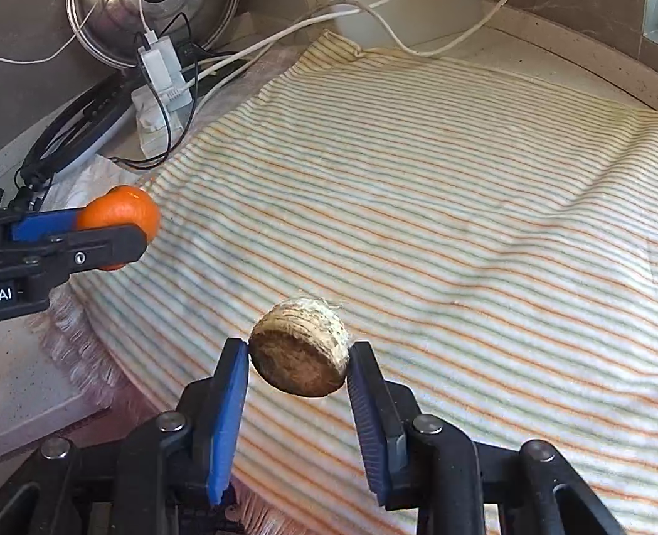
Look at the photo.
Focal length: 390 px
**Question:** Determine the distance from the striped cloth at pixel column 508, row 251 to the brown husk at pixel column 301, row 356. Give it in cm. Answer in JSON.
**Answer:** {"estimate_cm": 19.3}

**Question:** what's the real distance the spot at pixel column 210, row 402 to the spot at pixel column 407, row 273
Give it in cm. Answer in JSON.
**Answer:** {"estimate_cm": 19.3}

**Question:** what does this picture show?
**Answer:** two black robotic grippers over a striped cloth, one with a rough brown chunk between its jaws and the other with a round orange item.

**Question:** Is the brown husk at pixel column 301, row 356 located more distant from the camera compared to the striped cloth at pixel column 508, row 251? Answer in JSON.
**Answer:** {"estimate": false}

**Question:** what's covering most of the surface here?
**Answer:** a striped cloth with a fringed edge

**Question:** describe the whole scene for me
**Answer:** a black gripper with blue pads has a rough, brownish, stubby object between its jaws, above a striped cloth. on the left, another gripper is holding a round orange object. cables, a white power adapter and a shiny metal item sit toward the back.

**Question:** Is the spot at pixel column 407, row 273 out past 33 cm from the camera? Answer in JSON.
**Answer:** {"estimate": false}

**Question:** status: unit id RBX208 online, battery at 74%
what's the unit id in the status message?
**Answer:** RBX208

